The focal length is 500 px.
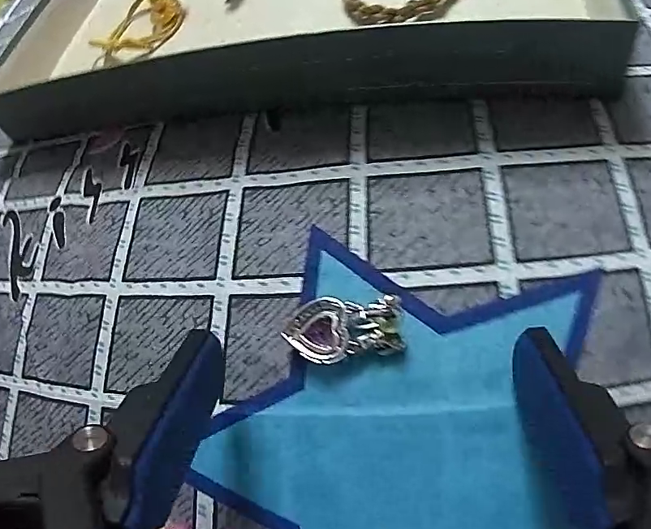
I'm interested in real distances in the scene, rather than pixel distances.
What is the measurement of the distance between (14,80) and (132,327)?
16.7 cm

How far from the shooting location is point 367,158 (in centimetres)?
16.3

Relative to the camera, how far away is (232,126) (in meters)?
0.19

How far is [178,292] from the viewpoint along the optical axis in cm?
15.9

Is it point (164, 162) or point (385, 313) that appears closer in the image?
point (385, 313)

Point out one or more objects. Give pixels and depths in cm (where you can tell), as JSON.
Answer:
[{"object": "yellow cord", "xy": [142, 24]}, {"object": "shallow grey-green tray", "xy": [312, 75], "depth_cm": 16.3}, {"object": "silver heart pendant", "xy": [342, 340], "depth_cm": 13.3}]

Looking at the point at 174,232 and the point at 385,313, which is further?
the point at 174,232

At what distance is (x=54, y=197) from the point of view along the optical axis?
0.19m

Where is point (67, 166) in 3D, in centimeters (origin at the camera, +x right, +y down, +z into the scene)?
(-11.7, -4.1, 20.1)

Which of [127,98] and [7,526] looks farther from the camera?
[127,98]

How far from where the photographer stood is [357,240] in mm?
151

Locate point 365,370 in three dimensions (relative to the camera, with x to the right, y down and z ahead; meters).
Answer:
(0.011, 0.029, 0.133)

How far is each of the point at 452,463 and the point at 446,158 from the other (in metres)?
0.09

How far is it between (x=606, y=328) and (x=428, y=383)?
0.168 ft

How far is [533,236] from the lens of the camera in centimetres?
13.8

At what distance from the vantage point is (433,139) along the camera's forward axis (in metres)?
0.16

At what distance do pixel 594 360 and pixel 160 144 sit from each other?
17.4 centimetres

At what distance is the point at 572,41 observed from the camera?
131mm
